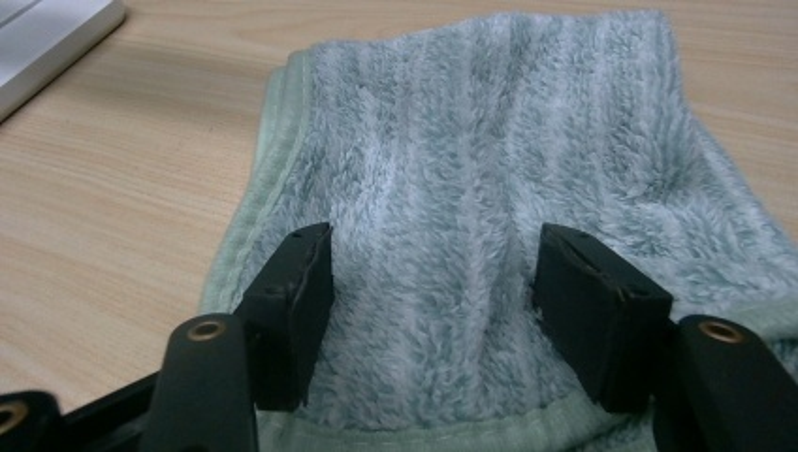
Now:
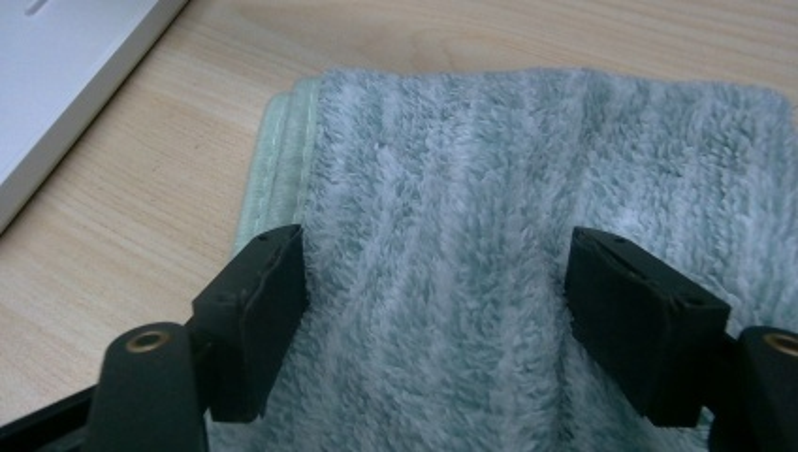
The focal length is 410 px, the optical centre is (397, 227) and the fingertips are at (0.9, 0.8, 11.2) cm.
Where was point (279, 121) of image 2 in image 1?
[279, 88]
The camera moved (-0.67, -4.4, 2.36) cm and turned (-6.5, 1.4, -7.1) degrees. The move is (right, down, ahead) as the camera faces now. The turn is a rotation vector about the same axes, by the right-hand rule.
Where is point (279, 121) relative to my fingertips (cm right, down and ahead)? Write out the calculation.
Same point in image 1: (279, 88)
Lens distortion: small
With the camera's turn undone = (279, 88) rotated by (6.5, -1.4, 7.1) degrees = (284, 17)
Shift in y = 17 - 121 = -104 px
Pixels from centre = 17 - 227 = -210 px
Depth = (focal length · move down - pixels from centre · move ahead) / shift = (410 · (-4.4) - (-210) · 2.36) / (-104) = (-1804 - (-495.6)) / (-104) = -1308.4 / (-104) = 12.6 cm
Right of the camera = (x - centre x) · depth / focal length = (279 - 397) · 12.6 / 410 = -3.6 cm
Down from the camera = (y - centre y) · depth / focal length = (121 - 227) · 12.6 / 410 = -3.3 cm
Offset = (right, down, depth) - fingertips = (-3.6, -3.3, 12.6) - (0.9, 0.8, 11.2) = (-4.5, -4.1, 1.4) cm
Would closing now pinch that exact spot? no
